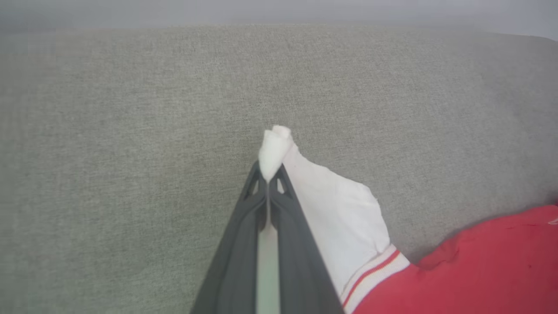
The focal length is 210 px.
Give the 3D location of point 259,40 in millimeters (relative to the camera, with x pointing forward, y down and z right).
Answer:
(217, -111, -19)

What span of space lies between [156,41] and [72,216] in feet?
0.523

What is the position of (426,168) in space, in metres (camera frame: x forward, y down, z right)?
(0.205, 0.018, 0.144)

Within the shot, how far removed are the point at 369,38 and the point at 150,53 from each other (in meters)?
0.233

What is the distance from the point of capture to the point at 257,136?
18.3 centimetres

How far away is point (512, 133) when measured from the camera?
9.59 inches

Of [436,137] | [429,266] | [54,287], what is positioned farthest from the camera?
[436,137]

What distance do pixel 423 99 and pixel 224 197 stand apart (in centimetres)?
22.8

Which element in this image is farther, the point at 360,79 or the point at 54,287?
the point at 360,79

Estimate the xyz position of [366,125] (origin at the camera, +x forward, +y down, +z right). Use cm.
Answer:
(20.5, -2.3, 8.5)

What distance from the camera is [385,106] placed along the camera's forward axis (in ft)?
0.711

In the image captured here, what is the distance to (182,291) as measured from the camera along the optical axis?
14.4 cm

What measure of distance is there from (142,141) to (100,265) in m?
0.090

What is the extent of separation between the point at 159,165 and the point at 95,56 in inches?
4.64

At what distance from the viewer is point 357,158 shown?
7.62 inches

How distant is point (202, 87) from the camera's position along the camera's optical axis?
18.9 centimetres

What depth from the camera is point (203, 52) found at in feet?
0.659

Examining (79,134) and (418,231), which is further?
(418,231)

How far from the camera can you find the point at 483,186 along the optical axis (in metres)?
0.213

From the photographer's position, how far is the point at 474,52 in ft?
0.905

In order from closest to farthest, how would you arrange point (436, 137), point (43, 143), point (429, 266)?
point (43, 143)
point (429, 266)
point (436, 137)

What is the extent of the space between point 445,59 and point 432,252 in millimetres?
229

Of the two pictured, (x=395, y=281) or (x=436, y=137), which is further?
(x=436, y=137)
